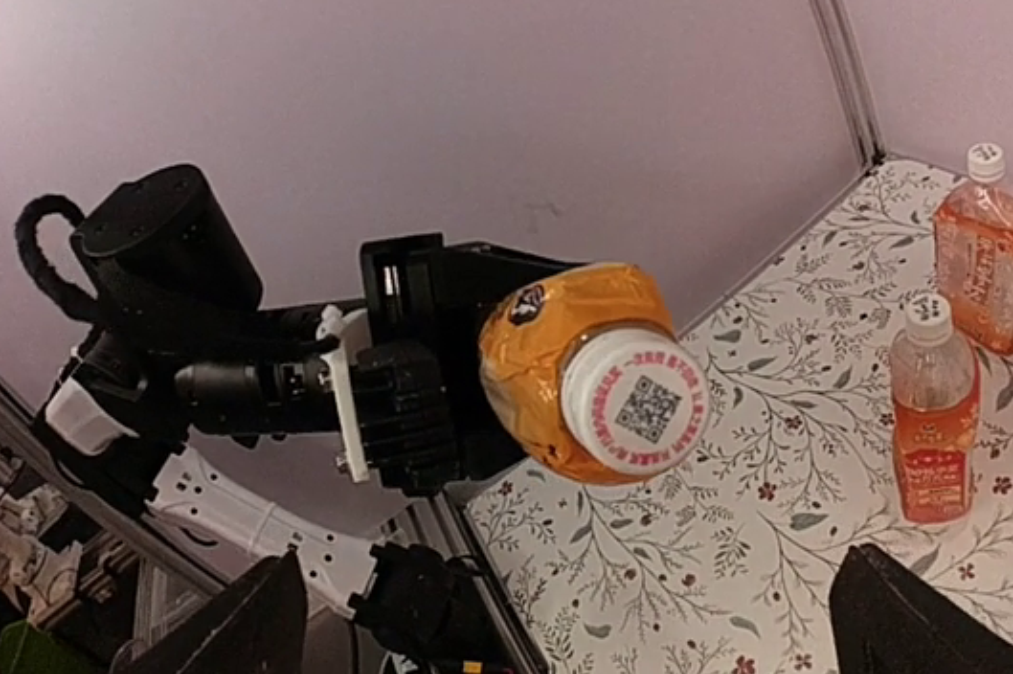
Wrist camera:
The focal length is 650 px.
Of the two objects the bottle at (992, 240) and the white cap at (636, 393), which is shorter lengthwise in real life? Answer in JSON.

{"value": "white cap"}

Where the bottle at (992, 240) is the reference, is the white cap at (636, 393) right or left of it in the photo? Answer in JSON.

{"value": "left"}

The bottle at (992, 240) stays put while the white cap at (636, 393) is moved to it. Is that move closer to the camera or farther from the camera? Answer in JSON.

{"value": "farther"}

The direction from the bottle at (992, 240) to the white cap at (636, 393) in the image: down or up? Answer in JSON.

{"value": "down"}

